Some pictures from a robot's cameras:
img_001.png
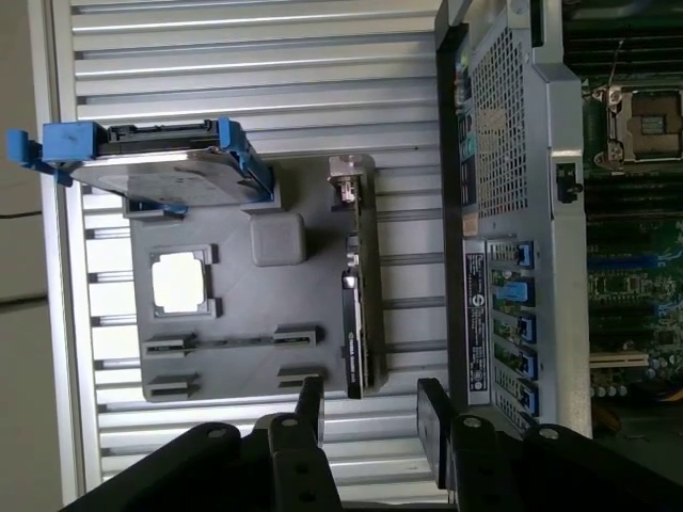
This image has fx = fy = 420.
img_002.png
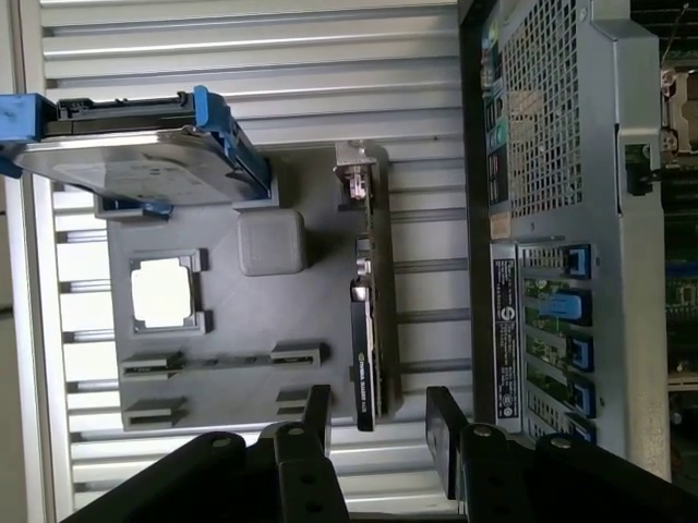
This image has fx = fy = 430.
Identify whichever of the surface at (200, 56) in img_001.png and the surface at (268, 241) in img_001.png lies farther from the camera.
The surface at (200, 56) in img_001.png
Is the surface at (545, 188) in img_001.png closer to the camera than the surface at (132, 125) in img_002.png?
No
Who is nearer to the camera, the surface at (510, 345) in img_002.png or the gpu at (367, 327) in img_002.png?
The gpu at (367, 327) in img_002.png
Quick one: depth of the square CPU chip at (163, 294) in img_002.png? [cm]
Approx. 31.3 cm
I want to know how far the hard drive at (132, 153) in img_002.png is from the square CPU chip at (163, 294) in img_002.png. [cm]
Approx. 14.4 cm
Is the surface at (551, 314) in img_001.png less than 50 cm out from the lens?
Yes
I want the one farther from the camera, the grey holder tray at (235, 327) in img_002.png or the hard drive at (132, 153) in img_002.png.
The grey holder tray
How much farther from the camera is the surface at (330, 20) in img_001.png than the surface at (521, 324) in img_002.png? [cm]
5.9 cm
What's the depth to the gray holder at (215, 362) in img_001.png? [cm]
Approx. 37.1 cm
